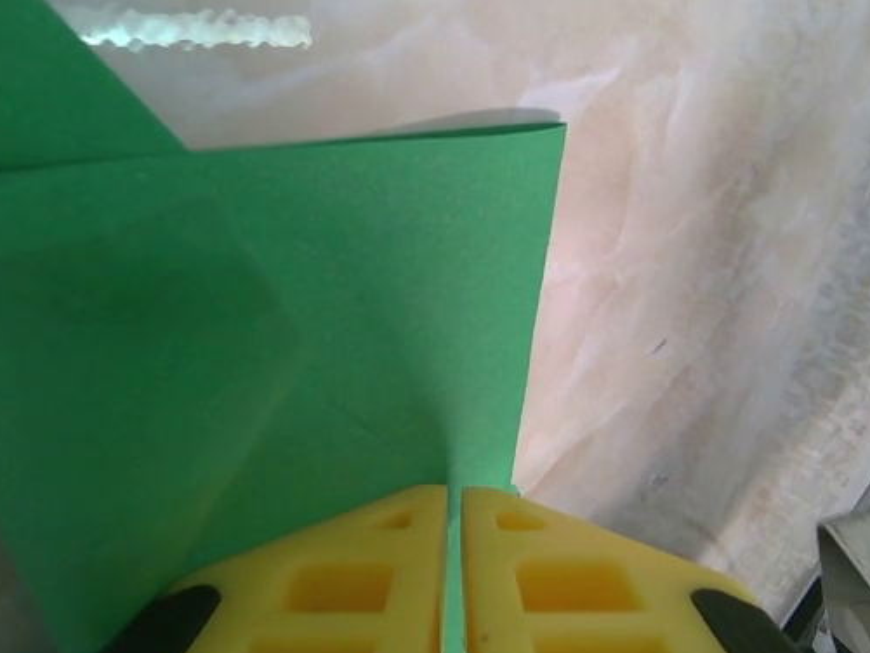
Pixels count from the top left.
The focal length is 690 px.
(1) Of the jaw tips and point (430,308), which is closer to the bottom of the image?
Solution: The jaw tips.
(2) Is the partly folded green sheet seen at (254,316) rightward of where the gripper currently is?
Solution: No.
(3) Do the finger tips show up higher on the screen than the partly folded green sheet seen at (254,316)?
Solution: No.
